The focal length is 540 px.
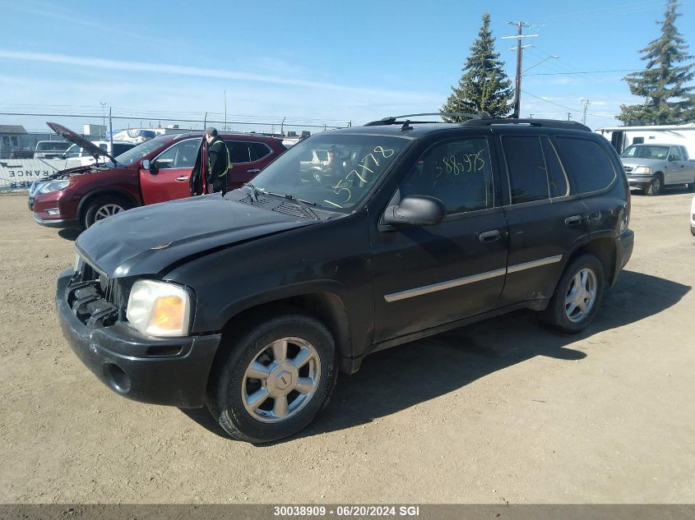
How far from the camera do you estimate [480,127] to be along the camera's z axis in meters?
4.14

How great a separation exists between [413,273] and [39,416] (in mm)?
2490

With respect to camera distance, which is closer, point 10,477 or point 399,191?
point 10,477

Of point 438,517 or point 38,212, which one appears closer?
point 438,517

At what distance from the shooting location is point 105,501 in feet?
8.59

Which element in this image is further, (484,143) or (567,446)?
(484,143)

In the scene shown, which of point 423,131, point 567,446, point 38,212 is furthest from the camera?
point 38,212

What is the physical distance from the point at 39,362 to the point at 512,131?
4.05 metres

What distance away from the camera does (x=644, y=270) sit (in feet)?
24.3

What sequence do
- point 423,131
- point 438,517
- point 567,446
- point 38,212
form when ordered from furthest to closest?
1. point 38,212
2. point 423,131
3. point 567,446
4. point 438,517

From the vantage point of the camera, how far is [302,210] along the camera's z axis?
11.5ft

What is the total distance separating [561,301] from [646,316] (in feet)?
4.92

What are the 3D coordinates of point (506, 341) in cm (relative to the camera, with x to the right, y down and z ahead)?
(141, 72, 479)

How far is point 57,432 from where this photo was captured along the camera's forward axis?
10.4 feet

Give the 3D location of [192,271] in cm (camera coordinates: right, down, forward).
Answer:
(-79, 6, 274)

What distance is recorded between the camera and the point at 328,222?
128 inches

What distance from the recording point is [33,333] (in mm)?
4516

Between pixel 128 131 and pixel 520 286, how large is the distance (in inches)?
1005

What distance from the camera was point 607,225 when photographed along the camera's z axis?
4891 millimetres

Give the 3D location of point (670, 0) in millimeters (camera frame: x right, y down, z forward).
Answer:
(29614, -23812, 49406)

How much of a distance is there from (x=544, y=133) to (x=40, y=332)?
4593 millimetres

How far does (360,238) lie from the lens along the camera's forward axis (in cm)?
328

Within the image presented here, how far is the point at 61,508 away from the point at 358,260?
197 centimetres
